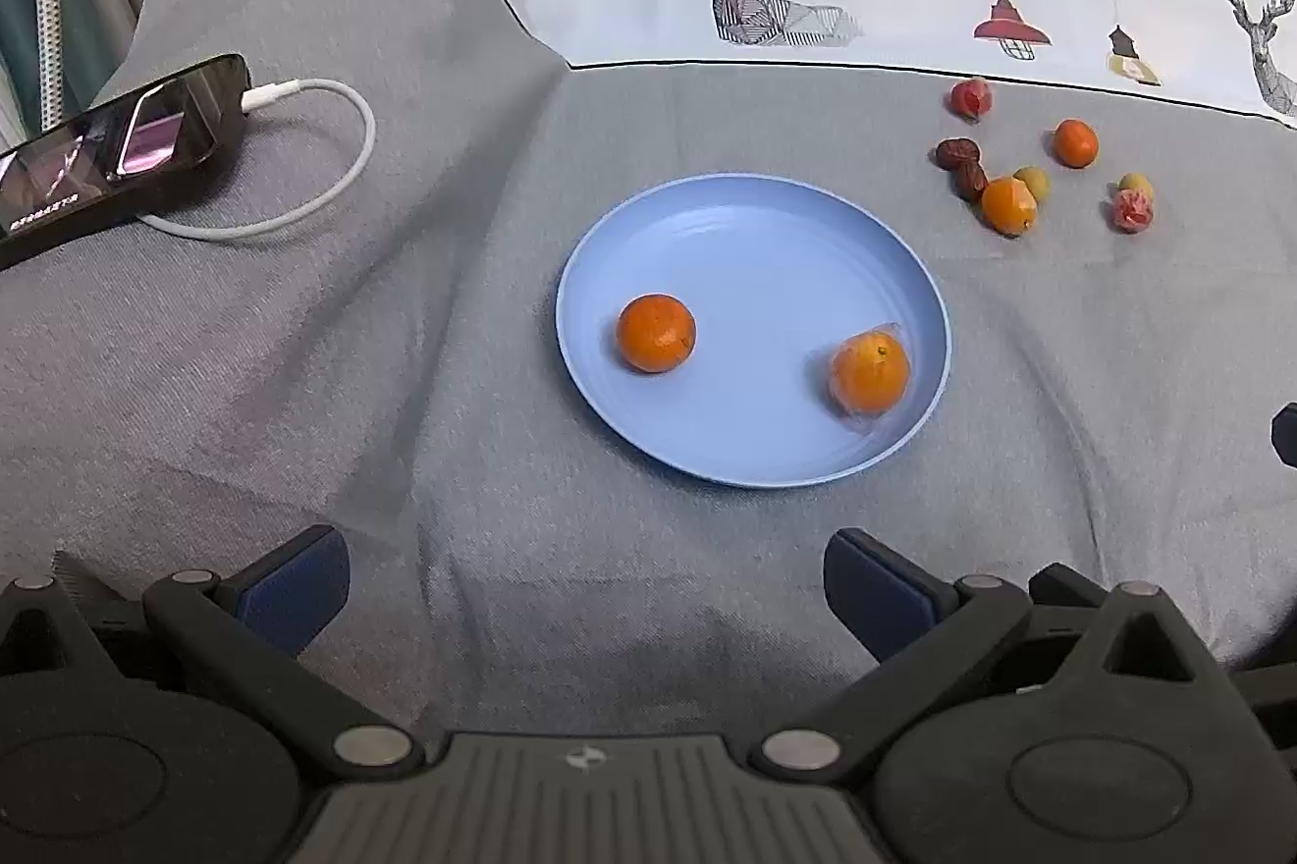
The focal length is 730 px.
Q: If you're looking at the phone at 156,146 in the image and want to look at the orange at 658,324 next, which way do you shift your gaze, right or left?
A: right
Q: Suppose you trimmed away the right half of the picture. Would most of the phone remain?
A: yes
